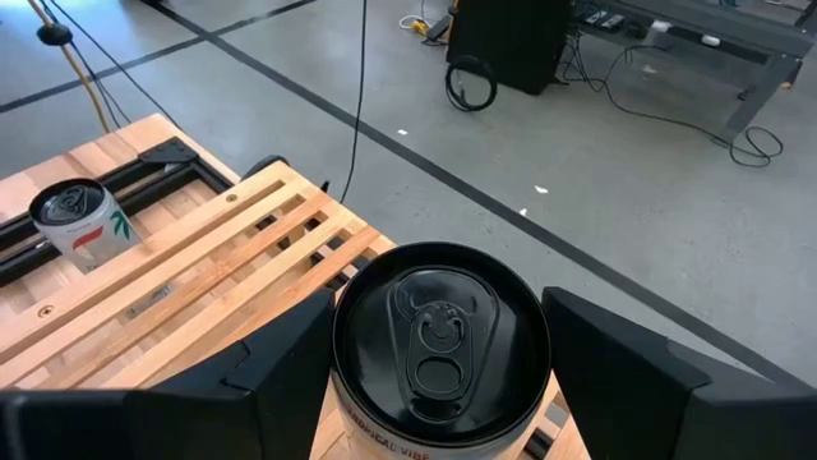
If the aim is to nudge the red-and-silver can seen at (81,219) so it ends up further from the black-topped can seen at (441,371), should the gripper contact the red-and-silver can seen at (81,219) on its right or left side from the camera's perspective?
Right
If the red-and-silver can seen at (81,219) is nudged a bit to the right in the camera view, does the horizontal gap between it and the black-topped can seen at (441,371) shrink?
Yes
